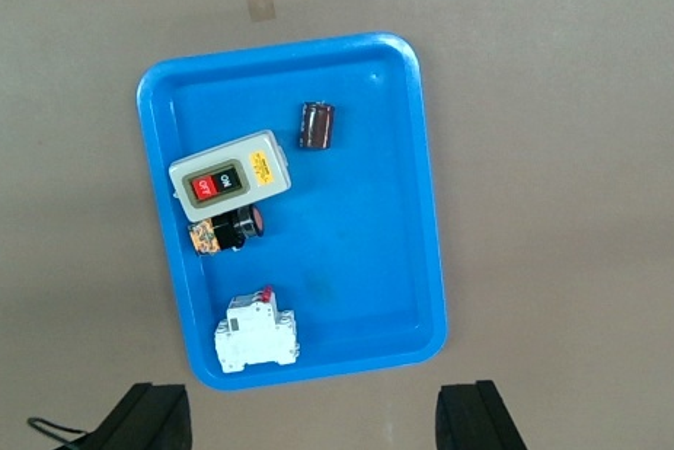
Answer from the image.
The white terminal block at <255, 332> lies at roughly 557 millimetres from the camera.
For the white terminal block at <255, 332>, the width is 79 millimetres.
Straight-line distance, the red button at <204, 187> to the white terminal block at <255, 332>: 155 millimetres.
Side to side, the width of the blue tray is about 260 millimetres.
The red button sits 510 millimetres from the camera.
